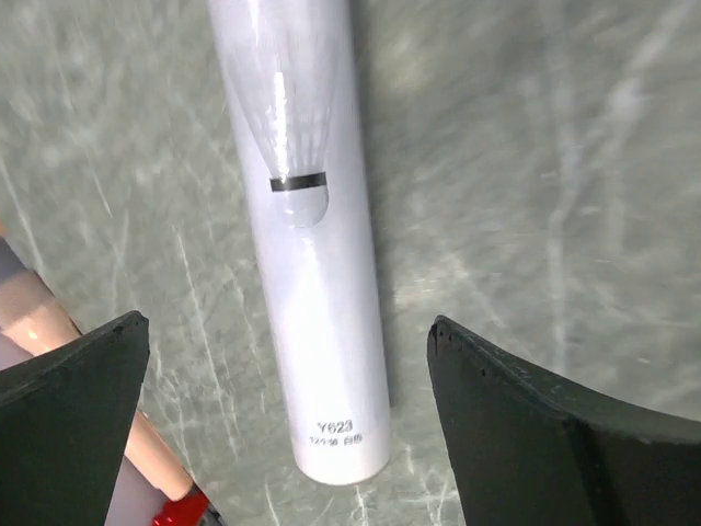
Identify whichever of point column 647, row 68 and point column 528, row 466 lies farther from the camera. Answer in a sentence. That would be point column 647, row 68.
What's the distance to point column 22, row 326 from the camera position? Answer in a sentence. It's 33.3 cm away.
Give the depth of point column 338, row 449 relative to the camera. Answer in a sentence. It's roughly 27.1 cm from the lens.
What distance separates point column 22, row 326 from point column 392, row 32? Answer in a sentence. My estimate is 32.8 cm.
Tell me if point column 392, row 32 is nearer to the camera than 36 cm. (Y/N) Y
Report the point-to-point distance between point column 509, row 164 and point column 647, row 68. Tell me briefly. About 7.2 cm.
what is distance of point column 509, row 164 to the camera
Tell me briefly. Depth: 26.0 cm.
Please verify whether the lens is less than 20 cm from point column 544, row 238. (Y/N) N
